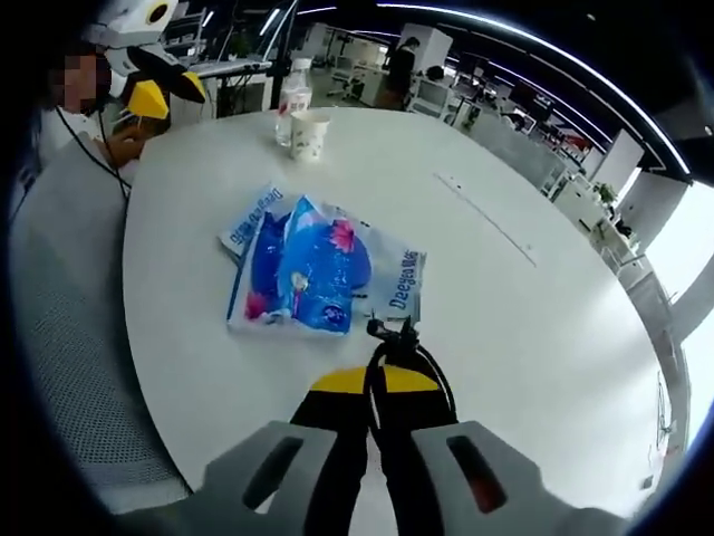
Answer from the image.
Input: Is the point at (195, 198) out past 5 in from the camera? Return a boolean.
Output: true
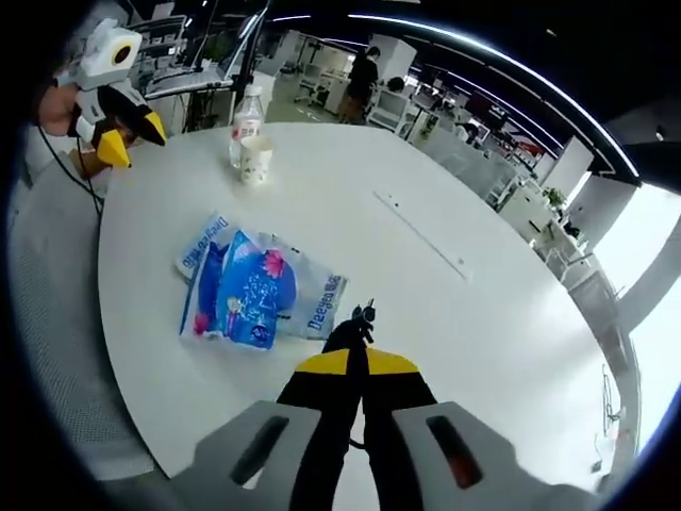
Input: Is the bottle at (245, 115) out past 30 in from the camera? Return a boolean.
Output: false
